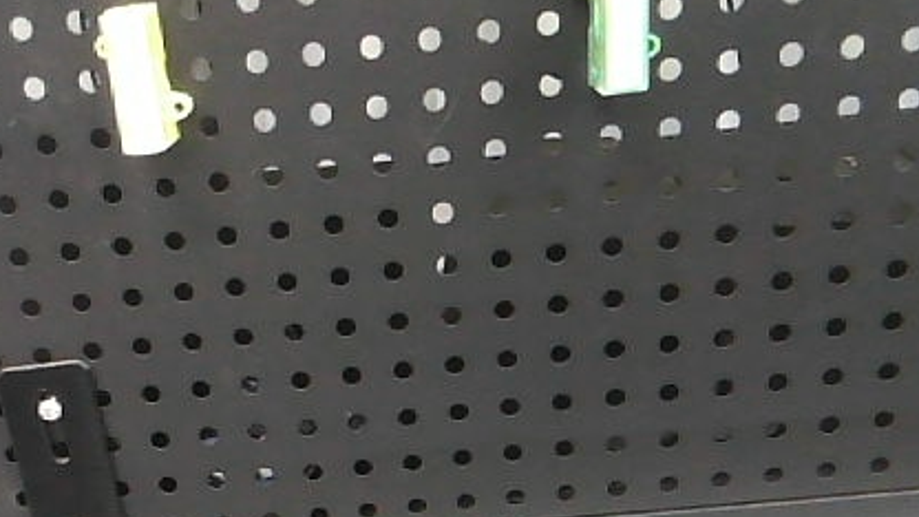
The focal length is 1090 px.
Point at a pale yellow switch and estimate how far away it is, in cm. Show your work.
Location: (138, 78)
Endpoints: (125, 6), (163, 151)
Span in pixels = sqrt((163 - 125)^2 + (151 - 6)^2) = 150 px
True span ≈ 3.8 cm
Depth = focal length * true span / span in pixels = 1090 * 3.8 / 150 = 27.6 cm
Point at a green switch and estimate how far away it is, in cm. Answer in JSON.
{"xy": [617, 12], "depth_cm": 27.9}
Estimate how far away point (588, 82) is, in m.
0.304
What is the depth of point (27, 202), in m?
0.323
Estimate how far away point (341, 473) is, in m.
0.353
